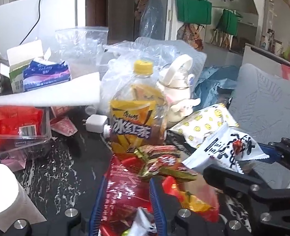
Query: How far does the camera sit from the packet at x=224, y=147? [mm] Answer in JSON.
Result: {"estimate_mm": 135}
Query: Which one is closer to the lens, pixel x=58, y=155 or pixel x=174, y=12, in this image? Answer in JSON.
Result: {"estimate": "pixel x=58, y=155"}
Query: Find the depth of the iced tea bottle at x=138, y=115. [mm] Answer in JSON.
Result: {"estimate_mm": 264}
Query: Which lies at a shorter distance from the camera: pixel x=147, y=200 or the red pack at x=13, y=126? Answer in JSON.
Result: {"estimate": "pixel x=147, y=200"}
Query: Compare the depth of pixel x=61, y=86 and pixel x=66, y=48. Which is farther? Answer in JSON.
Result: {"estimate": "pixel x=66, y=48"}
